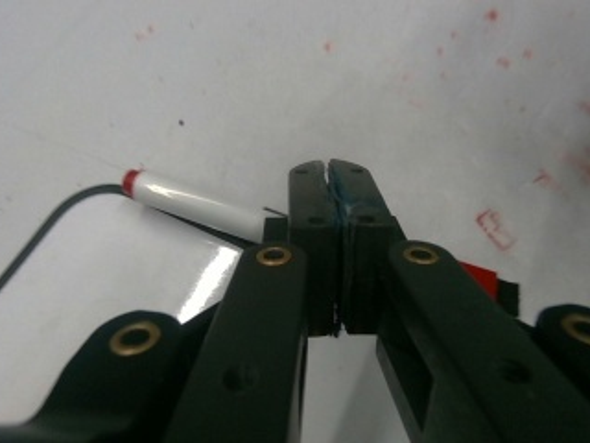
Which object has the greater depth, the spot at (329, 299) or the marker at (190, 202)?
A) the marker at (190, 202) B) the spot at (329, 299)
A
Which object has the greater depth, the spot at (205, 56) or the spot at (227, 233)?
A) the spot at (205, 56) B) the spot at (227, 233)
A
What distance separates the spot at (338, 100) from the camera?
A) 110 mm B) 77 mm C) 156 mm D) 55 mm
C
I need to know: is the spot at (56, 124) over 83 mm from the camera?
A) No B) Yes
B
From the camera, how far is the spot at (463, 137)?
A) 145 mm B) 692 mm C) 244 mm D) 411 mm
A
